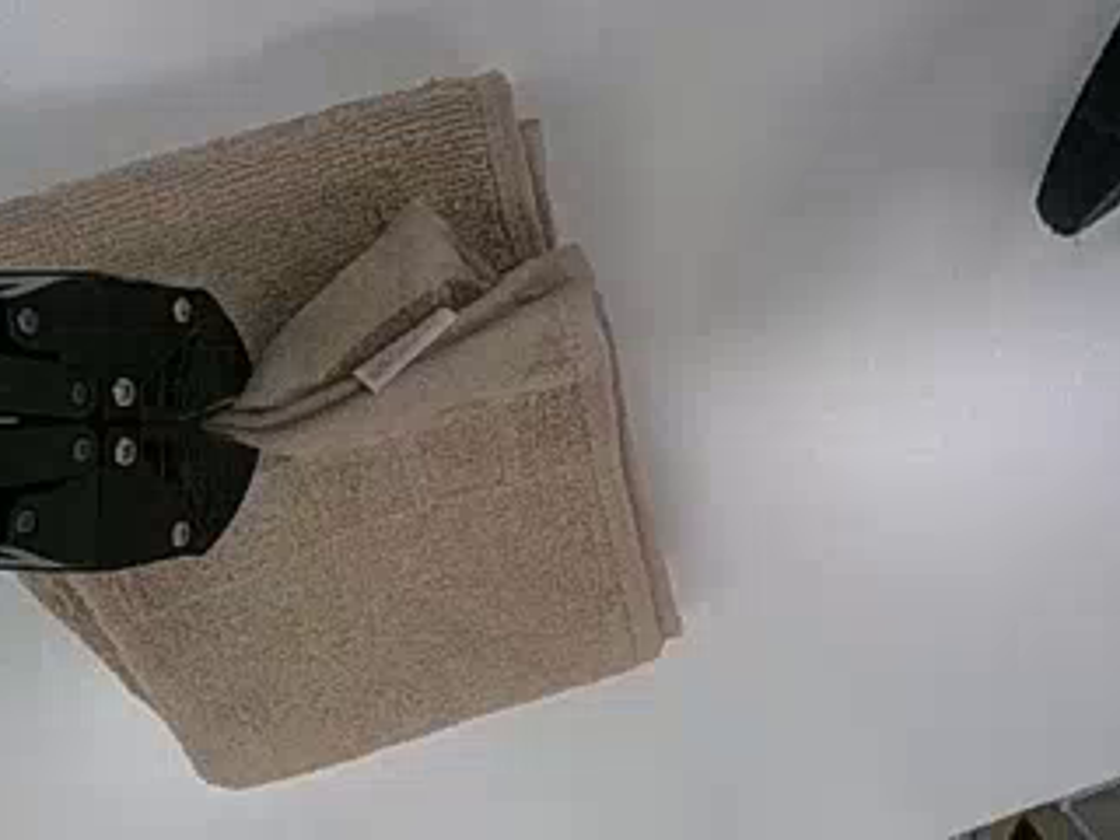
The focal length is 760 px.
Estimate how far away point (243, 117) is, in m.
0.209
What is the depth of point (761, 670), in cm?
34.2
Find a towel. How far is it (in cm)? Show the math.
Position in the image: (432, 586)
Edges: (229, 137), (394, 741)
Size in the image = sqrt((394 - 229)**2 + (741 - 137)**2) = 626 px
Real size ~ 20.0 cm
Depth = focal length * real size / size in the image = 760 * 20.0 / 626 = 24.3 cm
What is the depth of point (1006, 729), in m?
0.390
